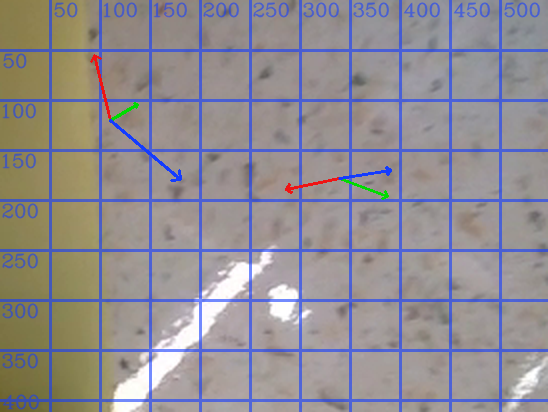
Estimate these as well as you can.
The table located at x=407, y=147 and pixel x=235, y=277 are 0.040 m apart.
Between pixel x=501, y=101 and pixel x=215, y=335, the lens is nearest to pixel x=215, y=335.
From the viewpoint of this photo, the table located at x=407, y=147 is 0.139 m away.
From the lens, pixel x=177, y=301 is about 0.115 m away.
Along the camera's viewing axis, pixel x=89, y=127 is 0.106 m out.
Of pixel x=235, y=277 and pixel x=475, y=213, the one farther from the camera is pixel x=475, y=213.
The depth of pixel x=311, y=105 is 0.128 m.
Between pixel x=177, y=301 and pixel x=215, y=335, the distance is 0.009 m.
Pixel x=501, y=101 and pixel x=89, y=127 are 0.081 m apart.
